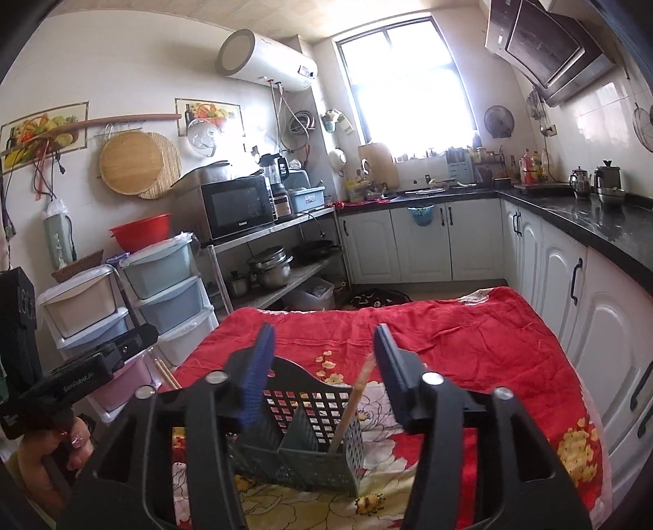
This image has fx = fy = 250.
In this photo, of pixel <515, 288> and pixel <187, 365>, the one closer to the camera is pixel <187, 365>.
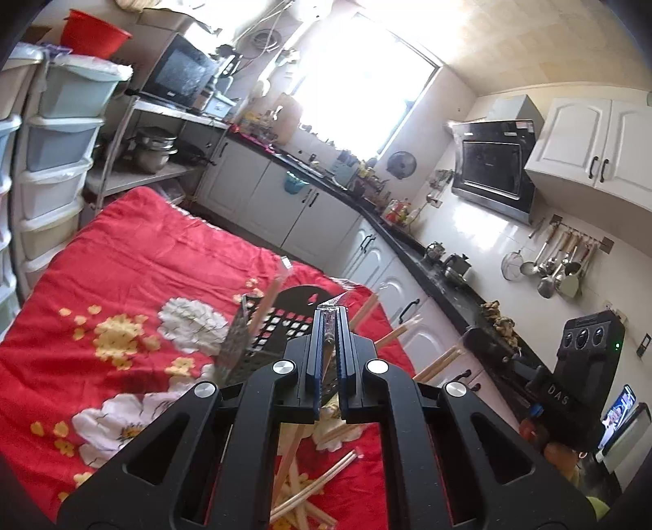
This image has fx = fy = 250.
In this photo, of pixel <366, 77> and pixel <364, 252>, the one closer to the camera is pixel <364, 252>.
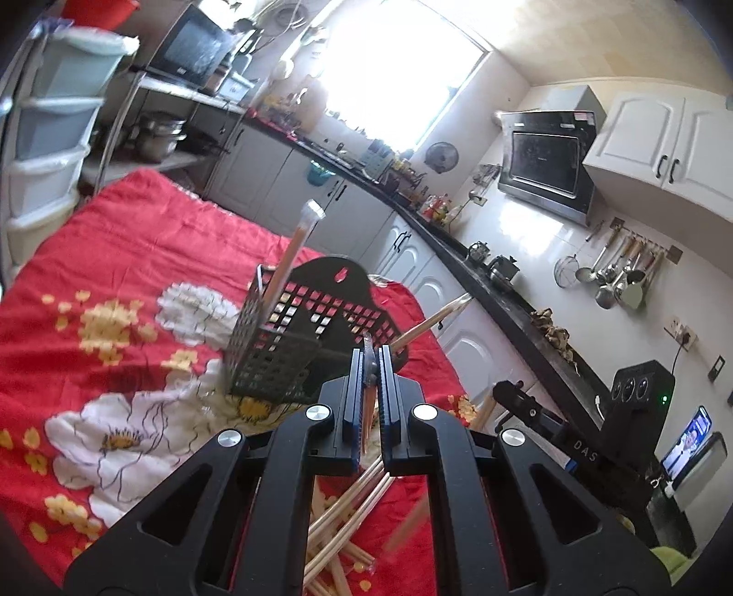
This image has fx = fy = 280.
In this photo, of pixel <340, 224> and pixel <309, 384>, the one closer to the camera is pixel <309, 384>.
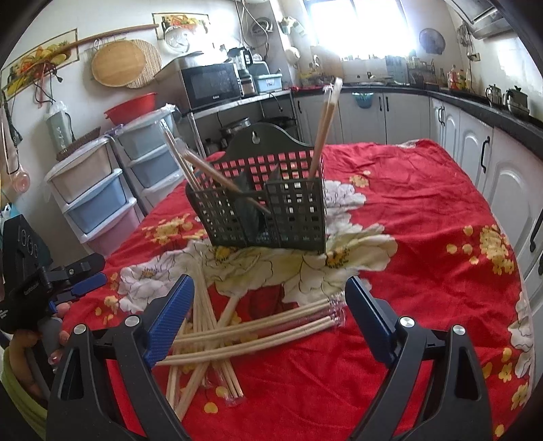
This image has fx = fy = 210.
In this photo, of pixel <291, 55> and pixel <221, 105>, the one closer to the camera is pixel <221, 105>.
